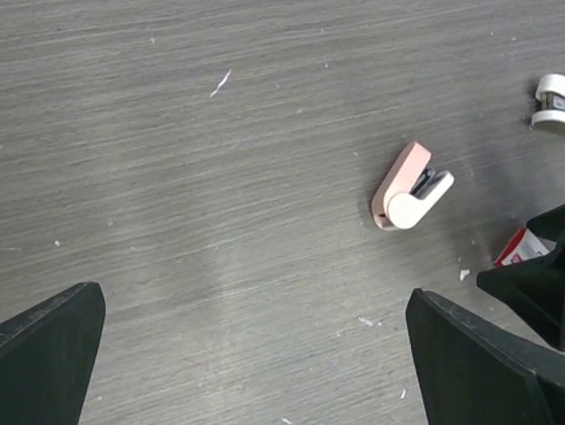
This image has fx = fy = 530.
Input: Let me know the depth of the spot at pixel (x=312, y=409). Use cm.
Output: Approximately 38.1 cm.
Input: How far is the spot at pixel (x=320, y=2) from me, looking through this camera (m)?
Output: Approximately 0.410 m.
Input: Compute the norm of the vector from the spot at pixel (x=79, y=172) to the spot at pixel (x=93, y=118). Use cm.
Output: Approximately 3.8 cm.
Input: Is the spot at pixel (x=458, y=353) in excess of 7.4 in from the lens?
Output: No.
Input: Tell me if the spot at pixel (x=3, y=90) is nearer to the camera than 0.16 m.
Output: No.
